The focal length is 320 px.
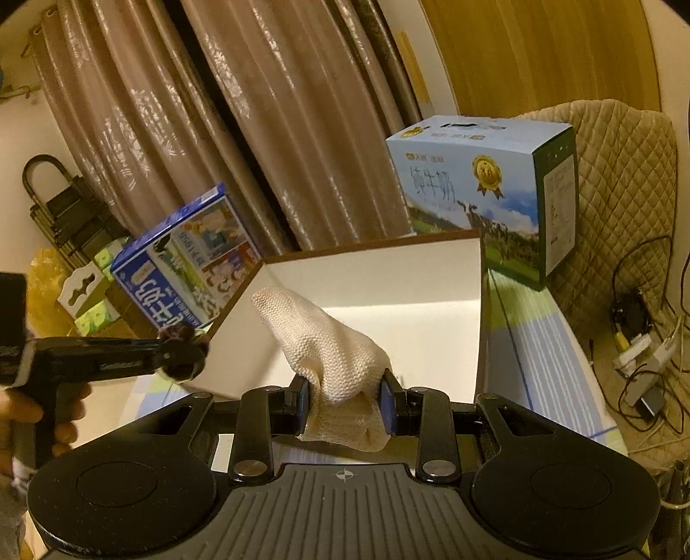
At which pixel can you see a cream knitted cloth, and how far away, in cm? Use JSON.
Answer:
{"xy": [332, 349], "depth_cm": 12.4}

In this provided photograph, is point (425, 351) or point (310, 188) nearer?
point (425, 351)

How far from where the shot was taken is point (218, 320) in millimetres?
425

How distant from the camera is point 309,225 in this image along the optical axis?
5.149 ft

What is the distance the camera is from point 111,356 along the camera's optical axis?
0.176 metres

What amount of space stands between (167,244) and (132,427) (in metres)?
0.556

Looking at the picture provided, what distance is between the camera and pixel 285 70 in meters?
1.063

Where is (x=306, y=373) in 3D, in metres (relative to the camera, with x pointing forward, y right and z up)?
(0.122, -0.015, -0.029)

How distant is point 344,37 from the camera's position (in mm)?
952

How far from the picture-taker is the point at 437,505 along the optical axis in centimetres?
4.7

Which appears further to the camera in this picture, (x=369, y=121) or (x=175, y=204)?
(x=175, y=204)

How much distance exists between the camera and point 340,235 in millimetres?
1618

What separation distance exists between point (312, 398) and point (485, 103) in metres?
0.549

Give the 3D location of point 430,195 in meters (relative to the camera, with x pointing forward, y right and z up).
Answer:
(0.480, 0.135, 0.163)

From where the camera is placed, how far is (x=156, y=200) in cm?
150.6

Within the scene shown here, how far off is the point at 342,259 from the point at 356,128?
1062 mm

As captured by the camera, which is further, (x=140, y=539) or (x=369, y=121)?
(x=369, y=121)

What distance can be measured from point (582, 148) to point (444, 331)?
417 millimetres
